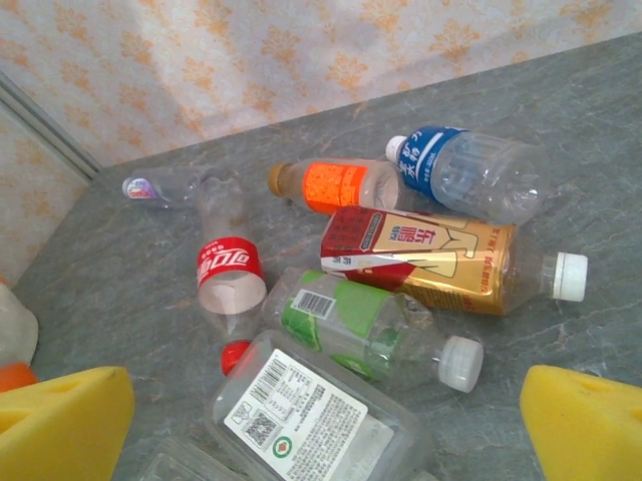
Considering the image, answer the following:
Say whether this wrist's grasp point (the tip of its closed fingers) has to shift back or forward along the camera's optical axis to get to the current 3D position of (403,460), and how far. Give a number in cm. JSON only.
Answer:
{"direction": "forward", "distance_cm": 12.0}

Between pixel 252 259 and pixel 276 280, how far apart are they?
0.041m

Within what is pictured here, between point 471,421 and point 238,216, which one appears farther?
point 238,216

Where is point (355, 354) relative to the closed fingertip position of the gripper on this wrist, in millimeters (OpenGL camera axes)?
(20, -42, -166)

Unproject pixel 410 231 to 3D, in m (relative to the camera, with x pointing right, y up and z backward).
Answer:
(0.062, 0.004, -0.284)

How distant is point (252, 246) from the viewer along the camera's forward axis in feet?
1.269

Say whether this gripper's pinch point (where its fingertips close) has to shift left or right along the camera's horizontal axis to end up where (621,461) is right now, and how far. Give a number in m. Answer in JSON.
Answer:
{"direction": "right", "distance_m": 0.048}

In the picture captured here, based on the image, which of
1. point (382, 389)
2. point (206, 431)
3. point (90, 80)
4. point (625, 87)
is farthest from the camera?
point (90, 80)

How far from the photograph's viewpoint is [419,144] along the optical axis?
0.347 meters

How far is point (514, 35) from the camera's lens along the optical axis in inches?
17.95

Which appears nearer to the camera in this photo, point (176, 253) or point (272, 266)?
point (272, 266)

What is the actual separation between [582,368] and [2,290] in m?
0.625

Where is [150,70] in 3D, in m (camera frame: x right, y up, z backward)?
(-0.265, 0.254, -0.593)

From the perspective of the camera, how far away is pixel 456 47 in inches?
18.88

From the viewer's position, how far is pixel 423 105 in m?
0.481

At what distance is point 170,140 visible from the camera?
70.1 centimetres

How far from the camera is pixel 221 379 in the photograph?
1.150 feet

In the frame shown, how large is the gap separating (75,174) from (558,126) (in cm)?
82.8

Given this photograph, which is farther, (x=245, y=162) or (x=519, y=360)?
(x=245, y=162)

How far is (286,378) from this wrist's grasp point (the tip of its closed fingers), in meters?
0.187

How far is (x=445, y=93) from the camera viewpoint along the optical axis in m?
0.479

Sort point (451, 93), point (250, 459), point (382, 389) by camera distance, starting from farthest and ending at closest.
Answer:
point (451, 93), point (382, 389), point (250, 459)

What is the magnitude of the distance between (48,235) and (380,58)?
665mm

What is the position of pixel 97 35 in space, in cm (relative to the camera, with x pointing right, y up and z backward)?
(-33.0, 29.3, -56.3)

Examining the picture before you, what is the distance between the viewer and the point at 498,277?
24.7 cm

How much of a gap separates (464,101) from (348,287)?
29.5 cm

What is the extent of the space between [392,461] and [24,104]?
0.815 m
